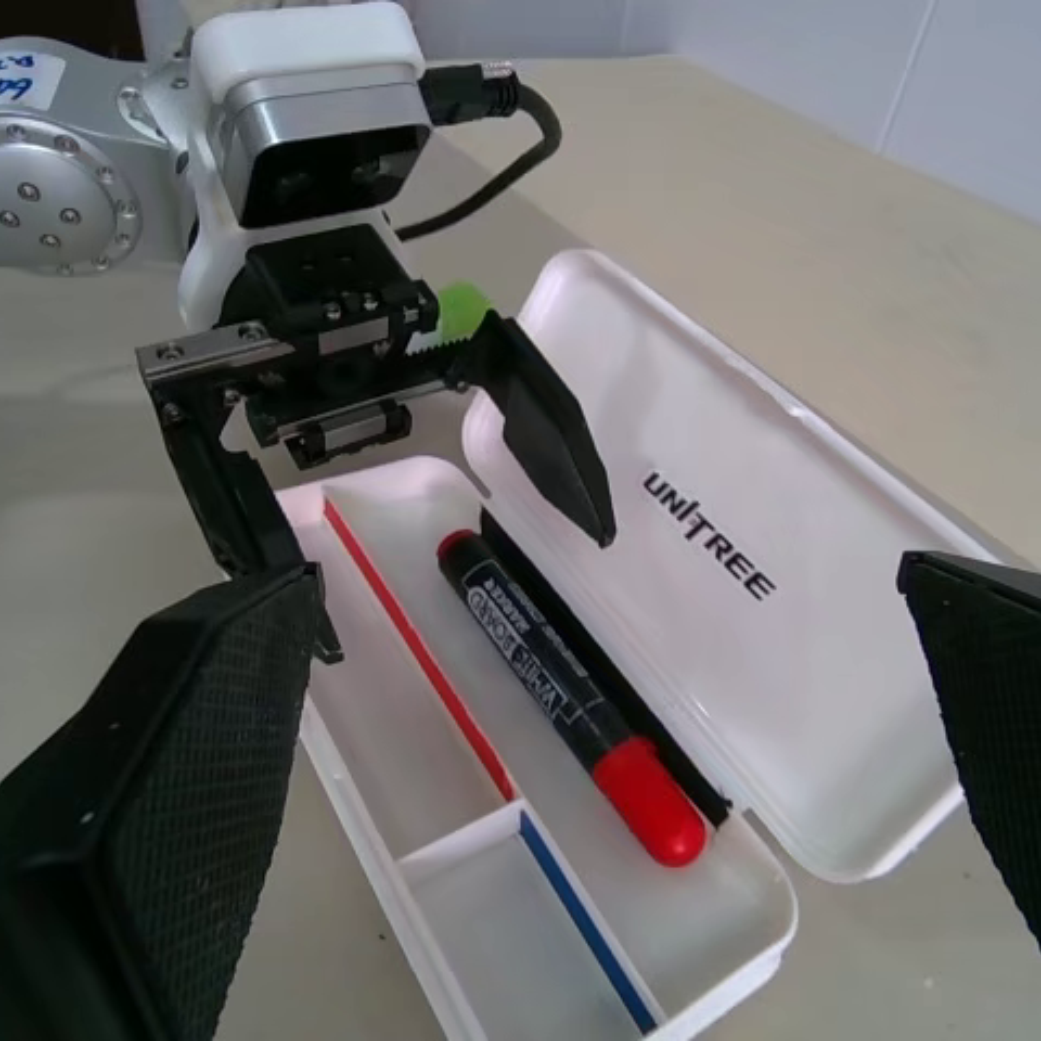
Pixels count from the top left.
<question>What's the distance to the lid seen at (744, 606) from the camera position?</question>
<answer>241 mm</answer>
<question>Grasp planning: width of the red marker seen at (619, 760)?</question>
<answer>17 mm</answer>
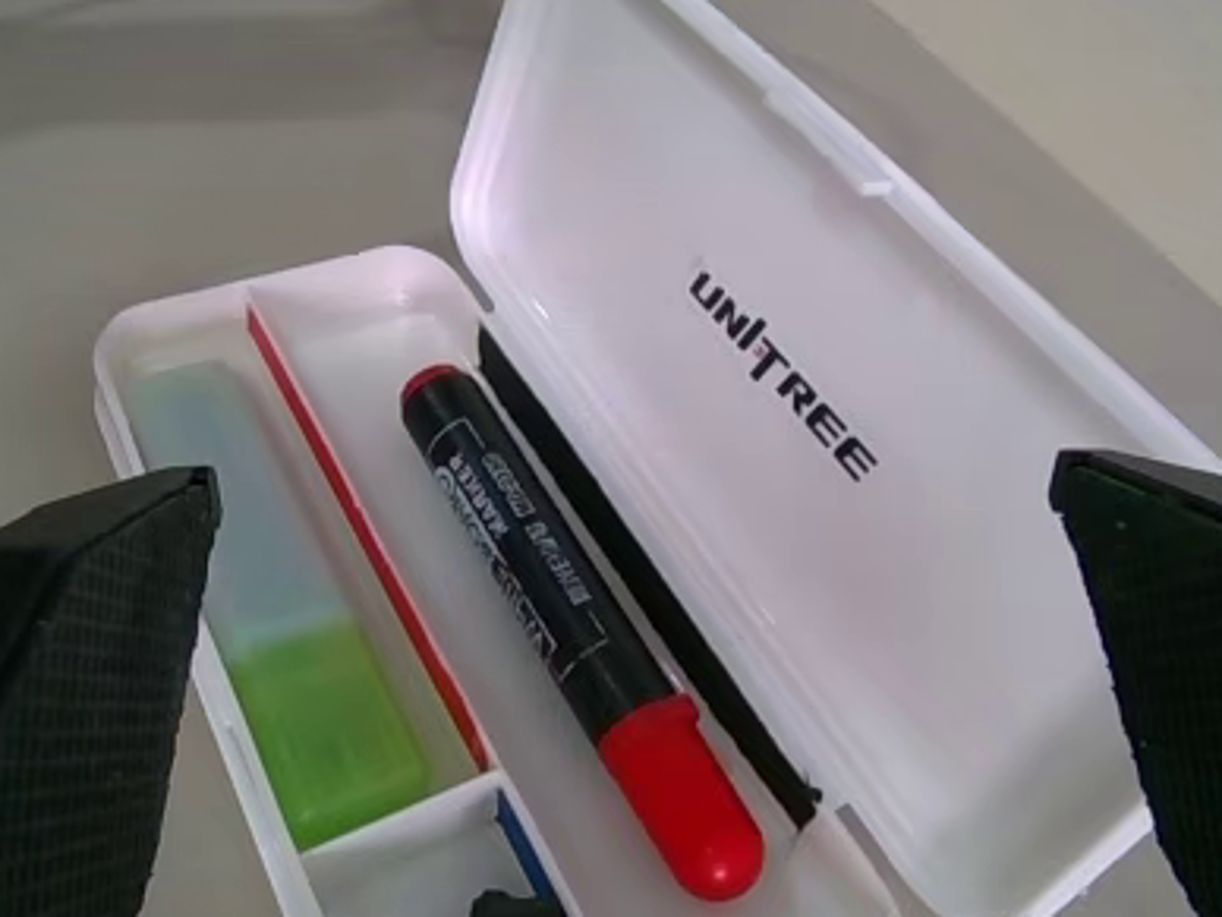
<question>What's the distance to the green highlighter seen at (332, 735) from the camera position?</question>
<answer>208 mm</answer>
